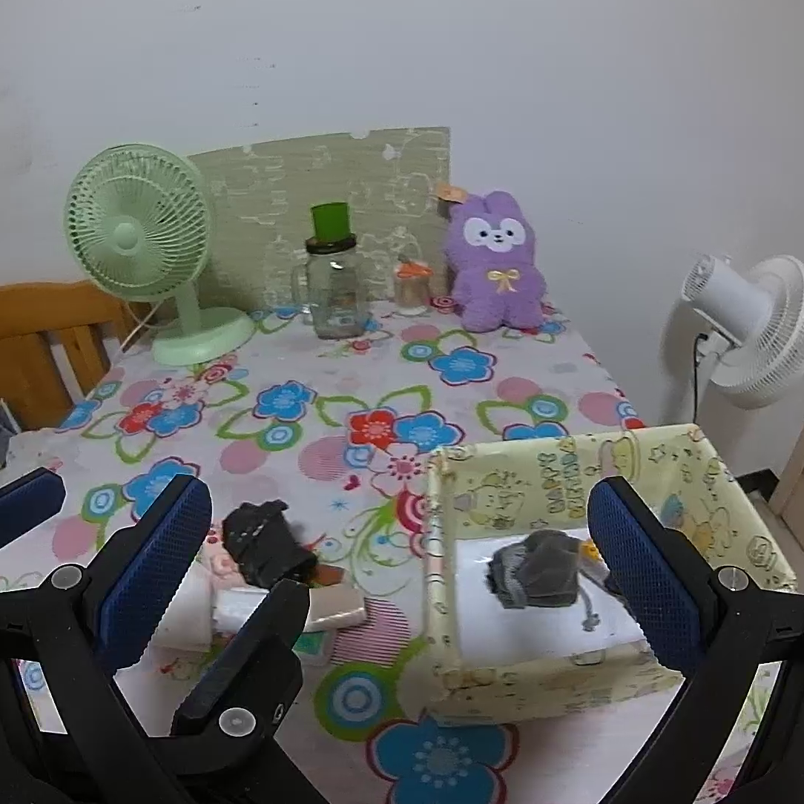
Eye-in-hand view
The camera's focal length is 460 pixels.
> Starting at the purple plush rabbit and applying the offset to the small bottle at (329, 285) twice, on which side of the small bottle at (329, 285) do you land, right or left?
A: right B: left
B: left
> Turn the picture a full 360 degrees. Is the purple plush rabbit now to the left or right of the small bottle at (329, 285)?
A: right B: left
A: right
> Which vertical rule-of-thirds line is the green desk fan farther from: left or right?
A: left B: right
B: right
